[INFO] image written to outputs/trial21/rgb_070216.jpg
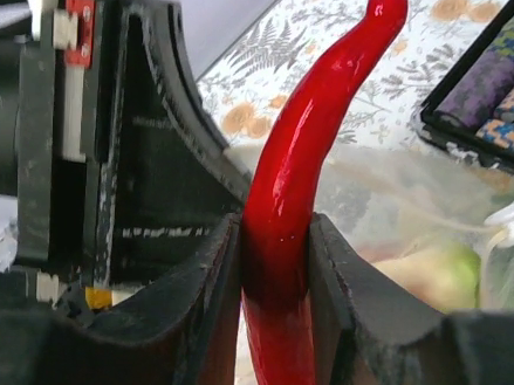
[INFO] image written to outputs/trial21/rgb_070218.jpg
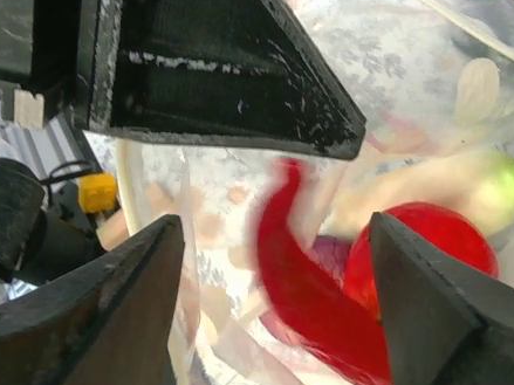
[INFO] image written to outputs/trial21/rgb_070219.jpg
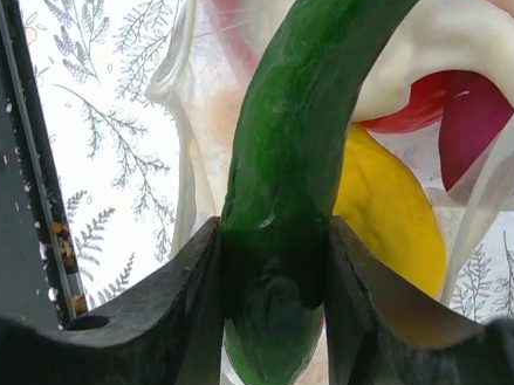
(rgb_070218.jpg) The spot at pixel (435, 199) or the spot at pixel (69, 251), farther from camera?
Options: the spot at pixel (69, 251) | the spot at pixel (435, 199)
the spot at pixel (69, 251)
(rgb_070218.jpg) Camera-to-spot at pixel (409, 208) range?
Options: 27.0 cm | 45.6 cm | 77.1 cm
27.0 cm
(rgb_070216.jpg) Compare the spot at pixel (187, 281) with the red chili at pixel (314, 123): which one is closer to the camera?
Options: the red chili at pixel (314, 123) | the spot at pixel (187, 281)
the spot at pixel (187, 281)
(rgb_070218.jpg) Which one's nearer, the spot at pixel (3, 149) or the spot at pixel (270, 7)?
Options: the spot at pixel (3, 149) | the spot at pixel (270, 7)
the spot at pixel (270, 7)
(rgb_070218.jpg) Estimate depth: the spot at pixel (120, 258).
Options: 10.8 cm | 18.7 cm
10.8 cm
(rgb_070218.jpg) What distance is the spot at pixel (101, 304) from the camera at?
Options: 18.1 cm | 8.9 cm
8.9 cm
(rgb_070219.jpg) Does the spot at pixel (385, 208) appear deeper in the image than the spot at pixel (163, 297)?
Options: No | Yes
Yes
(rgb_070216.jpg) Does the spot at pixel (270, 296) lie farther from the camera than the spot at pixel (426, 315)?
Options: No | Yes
Yes
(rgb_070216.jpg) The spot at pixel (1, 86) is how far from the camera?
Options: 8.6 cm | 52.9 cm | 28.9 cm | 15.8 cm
15.8 cm
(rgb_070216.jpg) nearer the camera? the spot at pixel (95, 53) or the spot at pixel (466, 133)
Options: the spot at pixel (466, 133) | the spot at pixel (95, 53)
the spot at pixel (95, 53)
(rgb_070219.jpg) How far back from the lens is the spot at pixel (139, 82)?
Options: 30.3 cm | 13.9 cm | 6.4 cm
30.3 cm
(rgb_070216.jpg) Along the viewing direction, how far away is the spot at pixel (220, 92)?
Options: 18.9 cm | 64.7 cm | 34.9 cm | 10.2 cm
64.7 cm
